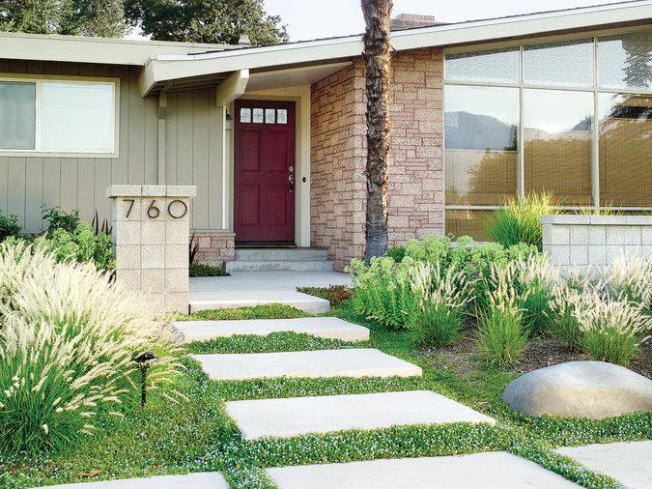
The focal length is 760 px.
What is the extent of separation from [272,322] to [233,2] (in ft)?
83.8

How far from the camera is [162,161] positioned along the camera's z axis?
427 inches

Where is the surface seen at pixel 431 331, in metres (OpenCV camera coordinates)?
(0.86, 0.72, 6.22)

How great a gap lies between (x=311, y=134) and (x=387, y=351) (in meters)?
6.82

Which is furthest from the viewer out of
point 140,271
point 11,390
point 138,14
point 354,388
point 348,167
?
point 138,14

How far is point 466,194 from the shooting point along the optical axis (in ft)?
36.6

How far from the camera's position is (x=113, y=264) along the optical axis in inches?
296

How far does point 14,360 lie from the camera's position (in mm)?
3847

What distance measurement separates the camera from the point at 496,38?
35.0 feet

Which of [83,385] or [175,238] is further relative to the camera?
[175,238]

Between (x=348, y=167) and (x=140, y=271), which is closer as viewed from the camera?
(x=140, y=271)

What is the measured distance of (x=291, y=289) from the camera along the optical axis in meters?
8.72

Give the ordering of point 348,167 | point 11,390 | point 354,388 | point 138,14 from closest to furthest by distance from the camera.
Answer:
point 11,390
point 354,388
point 348,167
point 138,14

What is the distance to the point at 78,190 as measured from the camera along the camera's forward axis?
10624mm

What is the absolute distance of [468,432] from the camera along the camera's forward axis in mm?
3852

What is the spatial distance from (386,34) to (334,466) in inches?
232

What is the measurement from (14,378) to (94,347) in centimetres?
69

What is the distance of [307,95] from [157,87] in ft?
9.83

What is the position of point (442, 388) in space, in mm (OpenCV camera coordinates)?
(754, 931, 4892)

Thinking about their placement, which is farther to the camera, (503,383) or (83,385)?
(503,383)

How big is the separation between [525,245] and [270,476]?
4.89 metres

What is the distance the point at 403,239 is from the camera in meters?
10.8

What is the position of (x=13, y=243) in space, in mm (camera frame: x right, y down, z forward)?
(-3313, -15, 8190)
